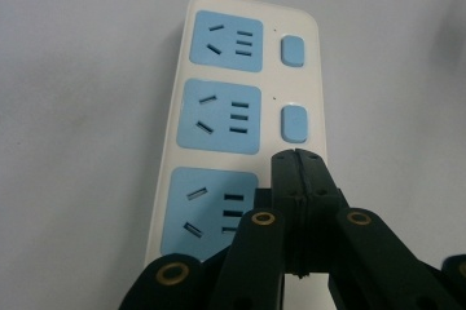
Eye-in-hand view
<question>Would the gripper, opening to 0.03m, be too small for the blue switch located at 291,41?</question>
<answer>no</answer>
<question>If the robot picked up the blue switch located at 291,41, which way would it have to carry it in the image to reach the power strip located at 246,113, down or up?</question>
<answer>down</answer>
